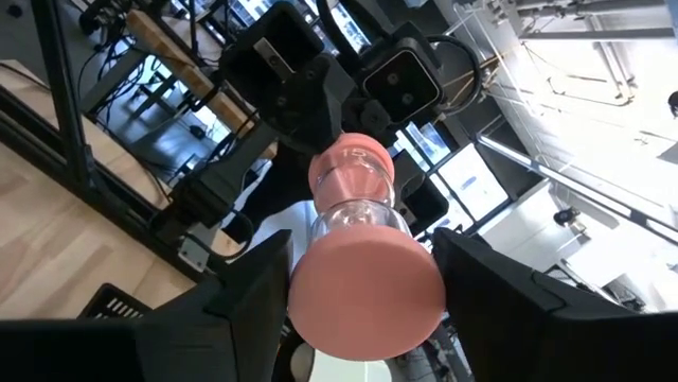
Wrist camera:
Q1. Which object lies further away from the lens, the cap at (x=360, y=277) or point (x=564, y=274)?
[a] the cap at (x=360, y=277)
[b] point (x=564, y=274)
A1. [b] point (x=564, y=274)

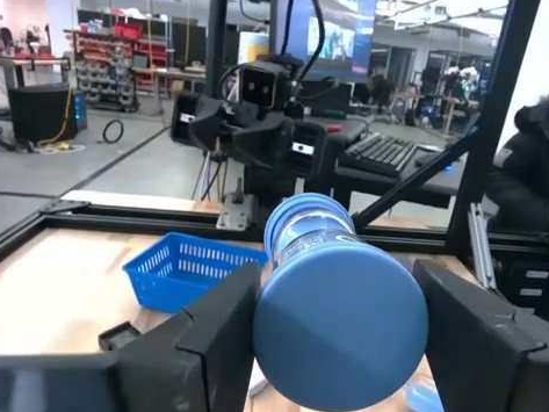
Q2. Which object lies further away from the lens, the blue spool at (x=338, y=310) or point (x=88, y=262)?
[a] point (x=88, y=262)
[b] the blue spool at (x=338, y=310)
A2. [a] point (x=88, y=262)

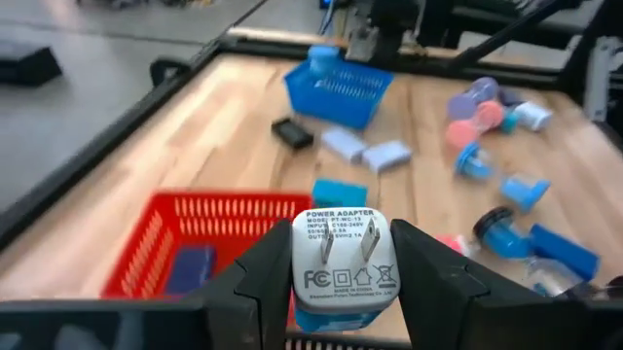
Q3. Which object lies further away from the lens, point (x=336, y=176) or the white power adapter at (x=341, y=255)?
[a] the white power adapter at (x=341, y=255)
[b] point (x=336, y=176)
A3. [b] point (x=336, y=176)

